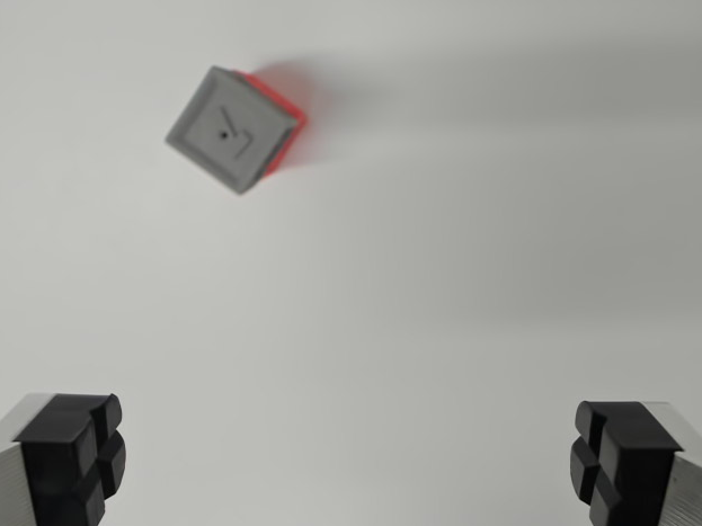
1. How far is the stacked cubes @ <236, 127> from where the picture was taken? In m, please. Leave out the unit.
0.345
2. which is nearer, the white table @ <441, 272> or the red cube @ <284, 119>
red cube
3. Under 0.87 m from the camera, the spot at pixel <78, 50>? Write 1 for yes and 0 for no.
1
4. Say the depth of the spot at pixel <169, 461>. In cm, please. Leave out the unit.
52.2
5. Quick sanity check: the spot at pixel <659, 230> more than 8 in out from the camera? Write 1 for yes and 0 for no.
1
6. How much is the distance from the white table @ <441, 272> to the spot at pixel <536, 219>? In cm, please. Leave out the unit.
8.7
